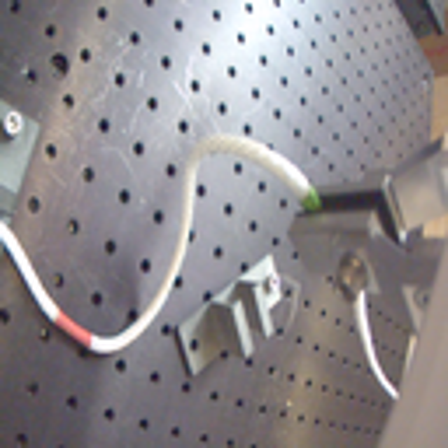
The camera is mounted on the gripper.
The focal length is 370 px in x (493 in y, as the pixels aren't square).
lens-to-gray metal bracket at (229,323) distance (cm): 23.7
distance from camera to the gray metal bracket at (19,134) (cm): 17.3
